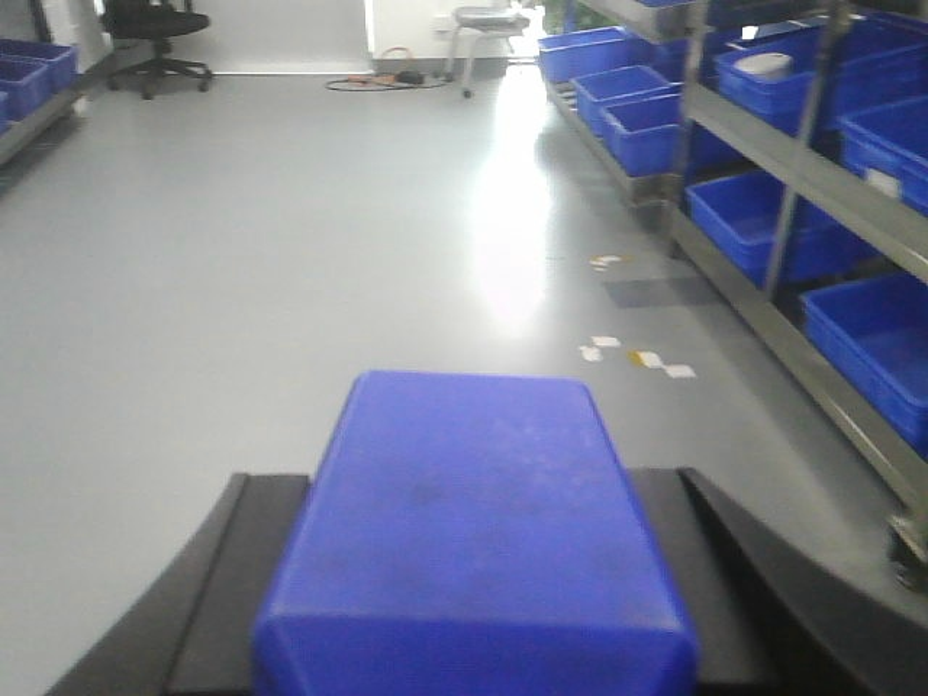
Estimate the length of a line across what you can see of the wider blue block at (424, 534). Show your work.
Physical size ≈ 4.1 cm
Opposite edges: (293, 534), (650, 534)
Size in pixels = 650 − 293 = 357 px
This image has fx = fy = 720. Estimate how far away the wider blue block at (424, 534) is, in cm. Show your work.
Depth = focal length × physical size ÷ size in pixels = 720 × 4.1 ÷ 357 = 8.3 cm
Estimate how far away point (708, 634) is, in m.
0.08
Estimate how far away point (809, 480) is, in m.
1.51
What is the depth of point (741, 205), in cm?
221.3
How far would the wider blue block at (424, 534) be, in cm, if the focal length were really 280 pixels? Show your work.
Depth = focal length × physical size ÷ size in pixels = 280 × 4.1 ÷ 357 = 3.2 cm
